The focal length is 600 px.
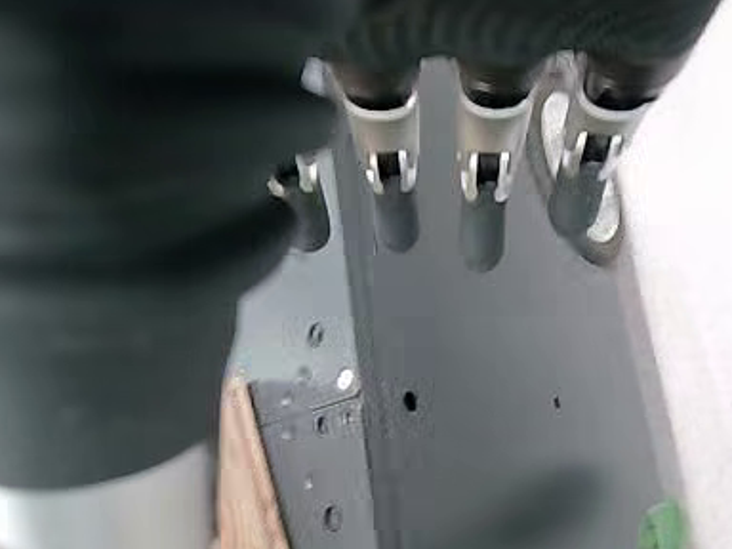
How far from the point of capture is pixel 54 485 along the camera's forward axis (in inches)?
2.49

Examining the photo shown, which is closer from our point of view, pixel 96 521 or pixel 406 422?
pixel 96 521

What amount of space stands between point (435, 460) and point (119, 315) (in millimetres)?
273

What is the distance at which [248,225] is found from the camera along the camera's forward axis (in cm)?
6.3

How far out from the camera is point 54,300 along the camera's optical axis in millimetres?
54

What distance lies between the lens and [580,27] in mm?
82

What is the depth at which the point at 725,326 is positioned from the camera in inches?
22.43

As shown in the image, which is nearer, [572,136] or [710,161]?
[572,136]

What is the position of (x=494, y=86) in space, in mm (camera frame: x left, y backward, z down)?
(-27, -132, -38)

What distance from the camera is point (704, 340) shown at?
0.58 meters

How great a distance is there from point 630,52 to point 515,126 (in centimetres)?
5.9

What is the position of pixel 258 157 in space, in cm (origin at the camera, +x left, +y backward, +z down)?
(1.0, -6.1, -1.1)

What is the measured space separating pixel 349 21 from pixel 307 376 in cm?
25.9

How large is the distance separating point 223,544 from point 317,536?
0.04 meters

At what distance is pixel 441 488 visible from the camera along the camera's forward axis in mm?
302

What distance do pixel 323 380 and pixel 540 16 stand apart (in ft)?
0.80

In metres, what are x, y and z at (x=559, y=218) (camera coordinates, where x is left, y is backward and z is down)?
(-0.054, -0.169, -0.015)

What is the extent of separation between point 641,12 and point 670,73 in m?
0.04

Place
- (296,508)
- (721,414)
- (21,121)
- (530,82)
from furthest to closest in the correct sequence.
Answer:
(721,414)
(296,508)
(530,82)
(21,121)

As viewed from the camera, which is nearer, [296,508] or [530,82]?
[530,82]

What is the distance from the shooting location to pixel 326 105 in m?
0.07

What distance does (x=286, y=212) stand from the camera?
6.9 centimetres

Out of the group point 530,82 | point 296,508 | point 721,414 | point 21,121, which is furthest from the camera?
point 721,414
